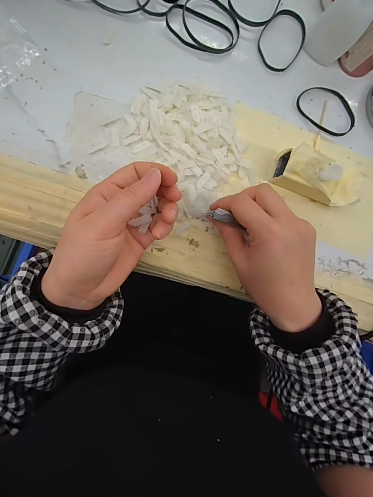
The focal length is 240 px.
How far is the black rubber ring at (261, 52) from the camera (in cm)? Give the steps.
Opposite edges: (282, 9), (282, 72)
True span ≈ 6.9 cm
Span in the image = 72 - 9 = 63 px
Distance from the camera = focal length * true span / span in the image = 240 * 6.9 / 63 = 26.3 cm
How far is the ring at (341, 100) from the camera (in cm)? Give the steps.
Opposite edges: (303, 90), (351, 130)
True span ≈ 7.0 cm
Span in the image = sqrt((351 - 303)^2 + (130 - 90)^2) = 62 px
Distance from the camera = focal length * true span / span in the image = 240 * 7.0 / 62 = 27.1 cm
